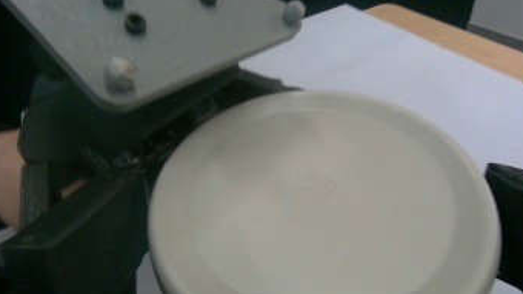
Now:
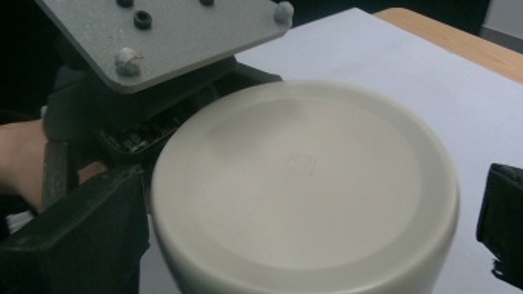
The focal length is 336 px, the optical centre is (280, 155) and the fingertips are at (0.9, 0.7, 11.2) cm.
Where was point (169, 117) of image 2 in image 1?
[164, 130]
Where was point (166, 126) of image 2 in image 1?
[161, 141]
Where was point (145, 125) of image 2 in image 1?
[137, 141]
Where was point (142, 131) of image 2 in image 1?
[134, 147]
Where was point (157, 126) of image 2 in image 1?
[150, 141]
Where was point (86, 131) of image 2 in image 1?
[70, 150]
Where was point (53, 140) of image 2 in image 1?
[30, 162]
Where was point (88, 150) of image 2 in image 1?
[72, 169]
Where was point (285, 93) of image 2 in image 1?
[294, 104]
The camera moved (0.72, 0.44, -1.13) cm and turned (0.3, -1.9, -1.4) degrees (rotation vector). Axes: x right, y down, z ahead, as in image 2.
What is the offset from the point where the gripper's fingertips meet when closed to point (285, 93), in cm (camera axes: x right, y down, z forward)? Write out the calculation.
Match in image 1: (294, 104)
Lens distortion: small
With the camera's turn undone = (294, 104) rotated by (-0.3, 1.9, 1.4) degrees = (306, 106)
Parallax in x = 306 − 285 = 21 px
Pixels from centre = 306 − 280 = 26 px
Depth = (focal length × move right − pixels from centre × move ahead) ÷ parallax = (336 × 0.72 − 26 × (-1.13)) ÷ 21 = (241.92 − (-29.38)) ÷ 21 = 271.3 ÷ 21 = 12.9 cm
Right of the camera = (x − centre x) × depth ÷ focal length = (285 − 280) × 12.9 ÷ 336 = 0.2 cm
Down from the camera = (y − centre y) × depth ÷ focal length = (93 − 155) × 12.9 ÷ 336 = -2.4 cm
From the fingertips = (right, down, depth) − fingertips = (0.2, -2.4, 12.9) − (0.9, 0.7, 11.2) = (-0.7, -3.1, 1.7) cm
Is that point where the fingertips would close? no
